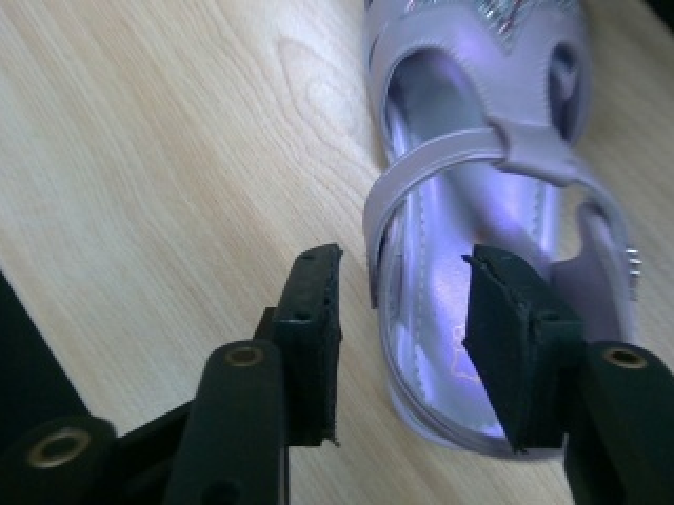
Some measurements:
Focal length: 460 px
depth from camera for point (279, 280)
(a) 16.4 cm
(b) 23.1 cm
(a) 16.4 cm
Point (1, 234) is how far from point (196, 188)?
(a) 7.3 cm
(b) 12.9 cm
(a) 7.3 cm
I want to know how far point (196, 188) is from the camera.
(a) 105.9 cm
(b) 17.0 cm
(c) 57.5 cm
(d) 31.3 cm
(b) 17.0 cm
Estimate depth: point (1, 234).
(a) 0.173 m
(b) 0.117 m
(a) 0.173 m
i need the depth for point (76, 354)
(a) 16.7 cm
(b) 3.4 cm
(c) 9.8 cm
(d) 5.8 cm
(a) 16.7 cm
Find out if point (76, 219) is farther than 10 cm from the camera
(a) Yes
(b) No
(a) Yes
